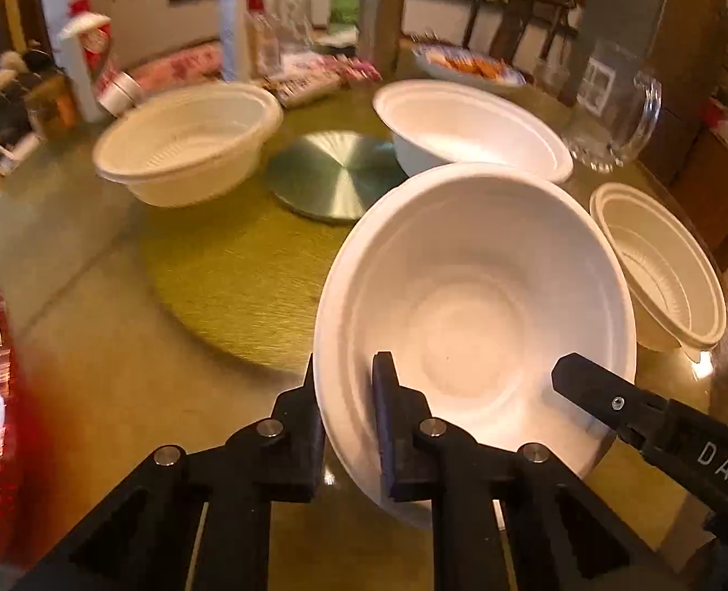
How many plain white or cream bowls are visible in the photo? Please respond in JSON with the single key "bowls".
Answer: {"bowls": 4}
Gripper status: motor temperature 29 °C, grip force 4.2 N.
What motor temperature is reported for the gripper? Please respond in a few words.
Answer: 29 °C
What's the z-distance of the spot at [234, 259] from the camera?
Answer: Approximately 202 millimeters
So how much further back is the spot at [110, 354] than the spot at [526, 203], then?
Answer: Approximately 51 millimeters
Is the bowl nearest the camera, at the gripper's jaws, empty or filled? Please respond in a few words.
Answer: It is empty.
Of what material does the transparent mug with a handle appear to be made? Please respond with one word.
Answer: Glass
Which has the larger distance to the camera, the smooth white bowl at [476, 331] or the spot at [371, 11]?
Answer: The spot at [371, 11]
